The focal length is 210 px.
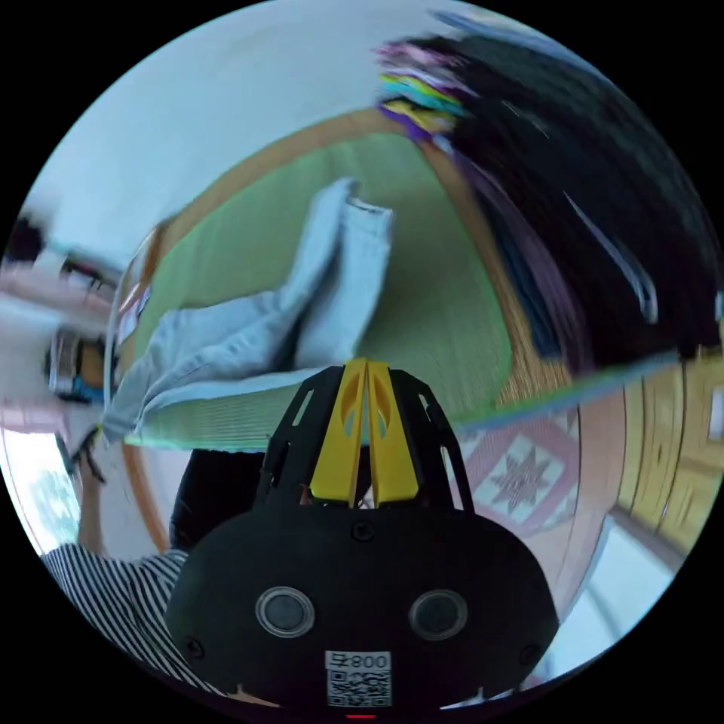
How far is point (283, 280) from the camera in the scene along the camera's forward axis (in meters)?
0.45

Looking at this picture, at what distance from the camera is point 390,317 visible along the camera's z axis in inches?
14.12
